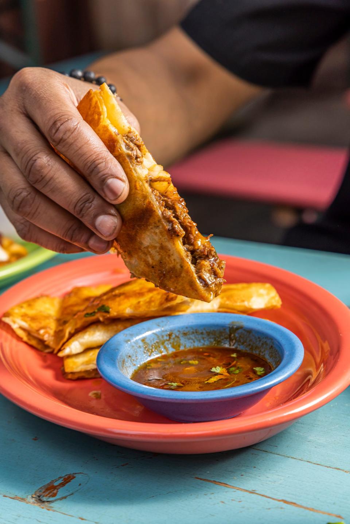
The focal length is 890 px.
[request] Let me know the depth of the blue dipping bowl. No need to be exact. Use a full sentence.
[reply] From the lens, the blue dipping bowl is about 518 mm away.
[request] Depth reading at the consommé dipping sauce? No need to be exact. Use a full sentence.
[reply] The consommé dipping sauce appears at a camera distance of 491 mm.
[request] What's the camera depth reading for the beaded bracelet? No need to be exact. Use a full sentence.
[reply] The beaded bracelet appears at a camera distance of 637 mm.
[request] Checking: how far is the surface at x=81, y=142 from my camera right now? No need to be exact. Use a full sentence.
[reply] The camera depth at the surface at x=81, y=142 is 489 mm.
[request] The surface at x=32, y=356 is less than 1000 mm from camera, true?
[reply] Yep.
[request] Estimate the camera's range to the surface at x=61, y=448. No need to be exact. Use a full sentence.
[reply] The image puts the surface at x=61, y=448 at a depth of 463 mm.
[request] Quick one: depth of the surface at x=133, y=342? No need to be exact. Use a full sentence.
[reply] The camera depth at the surface at x=133, y=342 is 500 mm.
